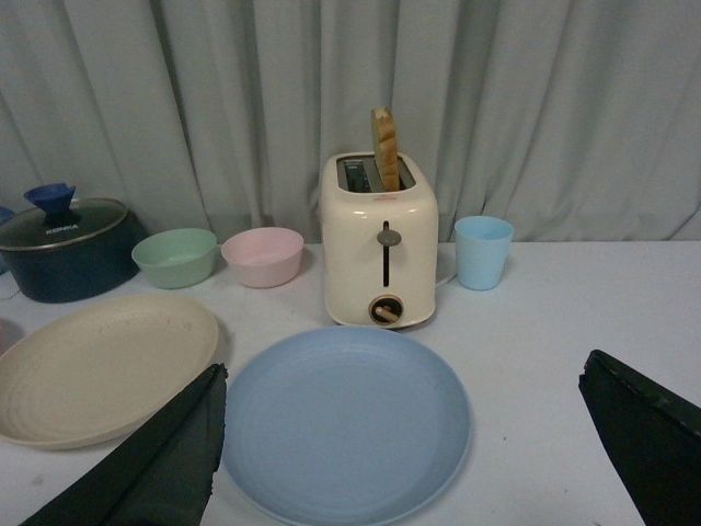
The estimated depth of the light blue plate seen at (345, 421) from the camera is 41 centimeters.
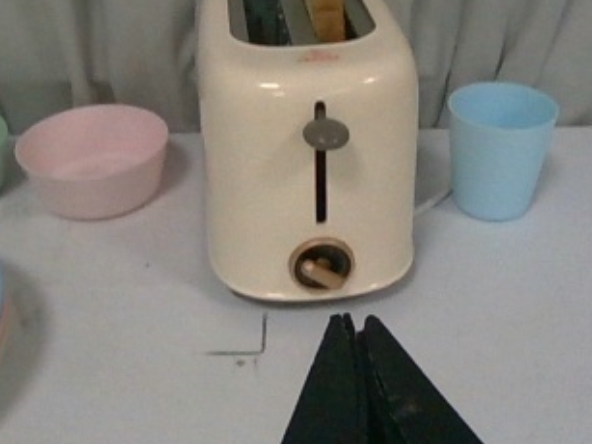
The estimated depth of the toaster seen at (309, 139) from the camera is 40 centimeters.
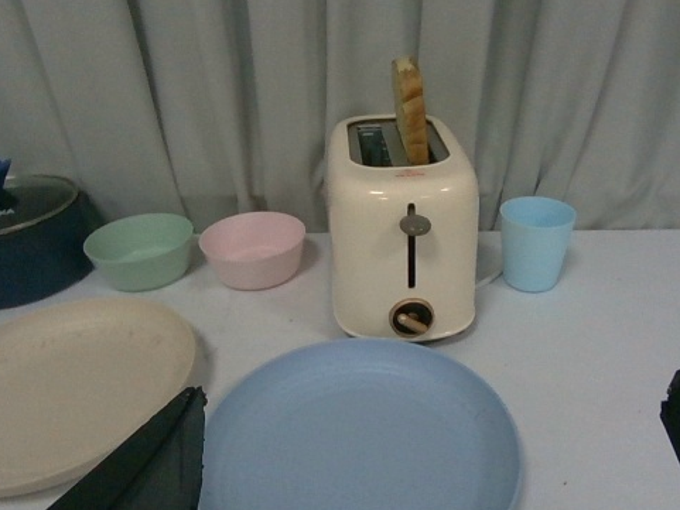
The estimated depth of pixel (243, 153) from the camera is 66 centimeters.
